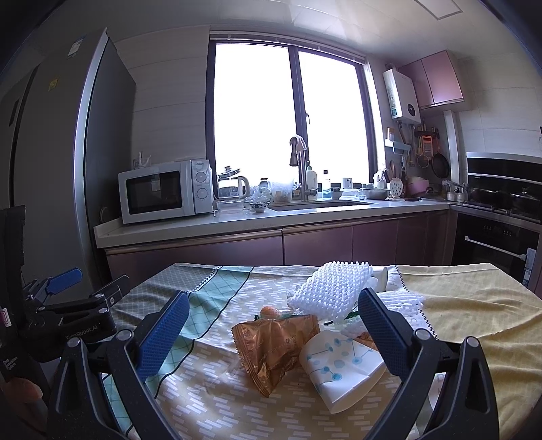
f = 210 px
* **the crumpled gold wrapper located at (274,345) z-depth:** 19 cm
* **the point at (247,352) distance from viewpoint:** 17 cm
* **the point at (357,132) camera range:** 163 cm
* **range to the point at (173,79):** 101 cm
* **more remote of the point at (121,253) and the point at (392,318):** The point at (121,253)
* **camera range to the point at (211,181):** 91 cm
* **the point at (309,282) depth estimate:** 27 cm
